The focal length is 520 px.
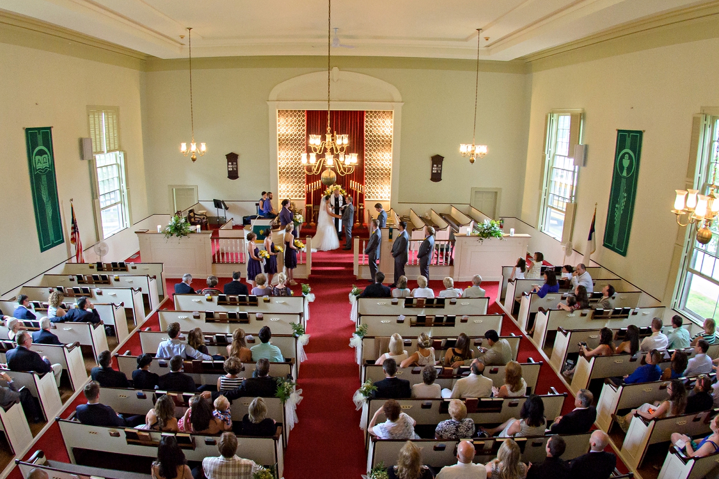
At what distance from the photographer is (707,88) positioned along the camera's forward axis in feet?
25.6

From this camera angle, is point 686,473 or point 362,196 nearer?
point 686,473

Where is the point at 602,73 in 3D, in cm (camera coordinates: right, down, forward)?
(484, -333, 1060)

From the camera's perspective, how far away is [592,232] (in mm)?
10765

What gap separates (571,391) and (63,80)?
10.7 meters

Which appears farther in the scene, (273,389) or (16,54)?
(16,54)

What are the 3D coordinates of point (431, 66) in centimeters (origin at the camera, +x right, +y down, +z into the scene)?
(191, -467, 1400)

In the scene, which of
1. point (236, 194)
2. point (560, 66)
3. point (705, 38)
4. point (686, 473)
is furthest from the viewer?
point (236, 194)

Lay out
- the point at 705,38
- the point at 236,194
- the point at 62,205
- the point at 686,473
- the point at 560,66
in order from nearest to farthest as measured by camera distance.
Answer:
the point at 686,473 < the point at 705,38 < the point at 62,205 < the point at 560,66 < the point at 236,194

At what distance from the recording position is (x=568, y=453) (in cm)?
522

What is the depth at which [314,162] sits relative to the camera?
9308 mm

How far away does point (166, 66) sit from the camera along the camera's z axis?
1385 cm

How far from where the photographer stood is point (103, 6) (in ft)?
25.2

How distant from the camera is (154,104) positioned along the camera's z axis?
14.1 m

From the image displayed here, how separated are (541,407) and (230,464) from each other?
2.87m

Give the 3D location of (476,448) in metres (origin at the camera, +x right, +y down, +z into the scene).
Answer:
(1.04, 1.87, 4.73)

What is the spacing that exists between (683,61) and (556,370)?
5.23m

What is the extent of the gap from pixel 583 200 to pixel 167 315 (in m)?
8.65

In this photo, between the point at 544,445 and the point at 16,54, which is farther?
the point at 16,54

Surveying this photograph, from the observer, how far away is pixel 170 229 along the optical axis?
1060 centimetres

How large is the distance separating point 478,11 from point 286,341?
5992 mm

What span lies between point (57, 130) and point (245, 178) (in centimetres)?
532

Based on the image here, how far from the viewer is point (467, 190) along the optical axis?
1485 centimetres
